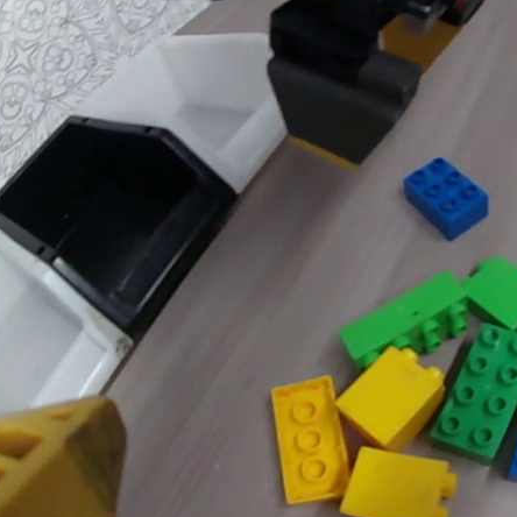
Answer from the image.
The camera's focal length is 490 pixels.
Q: Turn this photo 90° to the right: does the blue brick @ (446, 197) end up below or above the small yellow lego @ (313, 452)?
A: below
Q: To crop this photo so the yellow brick @ (397, 394) stays in but the small yellow lego @ (313, 452) is cut off, which side should I trim from, left or right?
A: left
Q: After a quarter turn to the right, which edge would the yellow brick @ (397, 394) be closer to, the top or bottom?
A: bottom
